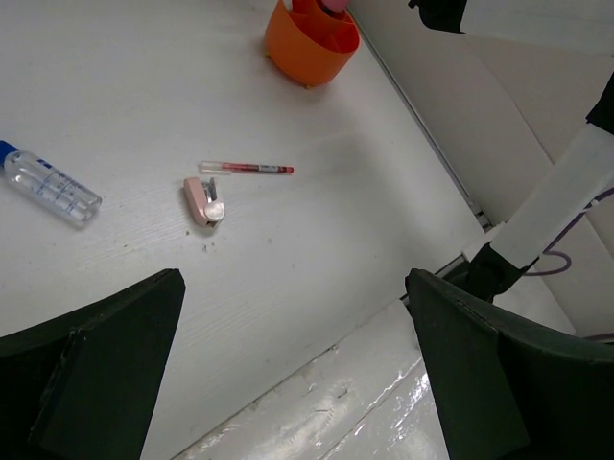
Prompt: Pick the nearer of the thin red pen seen at (x=246, y=168) and the surface at (x=477, y=145).
Response: I'd say the thin red pen seen at (x=246, y=168).

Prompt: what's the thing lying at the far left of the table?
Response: a clear bottle with a blue cap

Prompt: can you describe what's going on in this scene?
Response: a gripper with two dark fingers is over a white tabletop with a clear bottle, a red pen, a small pink and white item and an orange container on it. part of a white robot arm with black joints shows on the right, next to a pale wall. the gripper isn't holding anything.

Prompt: Can you tell how far the surface at (x=421, y=368) is from the camera?
Response: 0.536 m.

Prompt: Need the farther of the surface at (x=477, y=407) and the surface at (x=98, y=123) from the camera.
Response: The surface at (x=98, y=123).

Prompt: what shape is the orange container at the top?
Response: rounded, like a cup

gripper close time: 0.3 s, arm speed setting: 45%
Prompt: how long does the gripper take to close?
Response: 0.3 s

Prompt: For the log: distance between the surface at (x=421, y=368) and the thin red pen seen at (x=246, y=168)?
Response: Close to 0.378 m.

